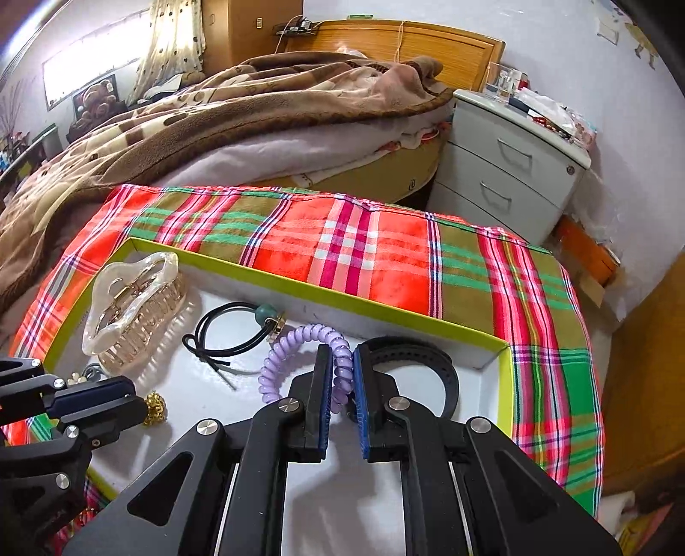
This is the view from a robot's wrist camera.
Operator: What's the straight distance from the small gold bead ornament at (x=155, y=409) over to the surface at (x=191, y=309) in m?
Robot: 0.072 m.
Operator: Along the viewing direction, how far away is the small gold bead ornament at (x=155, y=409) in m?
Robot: 0.110 m.
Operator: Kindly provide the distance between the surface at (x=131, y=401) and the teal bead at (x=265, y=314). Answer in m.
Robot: 0.094 m.
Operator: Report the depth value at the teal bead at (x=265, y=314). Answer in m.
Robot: 0.150 m.
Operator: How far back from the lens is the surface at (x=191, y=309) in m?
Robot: 0.158 m.
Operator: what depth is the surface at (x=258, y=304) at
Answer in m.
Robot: 0.158 m.
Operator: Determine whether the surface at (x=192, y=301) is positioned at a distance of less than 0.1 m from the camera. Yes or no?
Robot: No.
